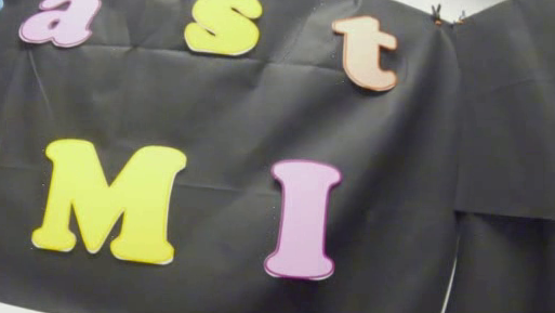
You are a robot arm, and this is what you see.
the point at (330, 3) depth (millimetres)	1000
the point at (283, 251) range from camera (millimetres)	783
3D dist the point at (209, 184) to the point at (283, 251) (millimetres)	251
